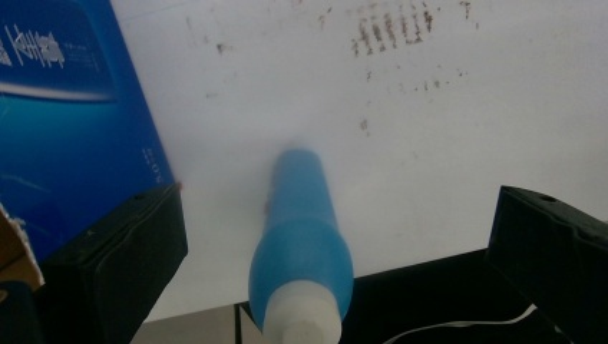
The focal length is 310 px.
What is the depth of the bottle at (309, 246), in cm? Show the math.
Actual span: about 4.3 cm
Edge pixels: (257, 246), (346, 246)
Apparent span = 346 - 257 = 89 px
Depth = focal length * actual span / apparent span = 310 * 4.3 / 89 = 15.0 cm
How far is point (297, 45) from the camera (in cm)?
27.0
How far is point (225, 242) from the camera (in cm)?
32.3
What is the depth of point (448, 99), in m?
0.287
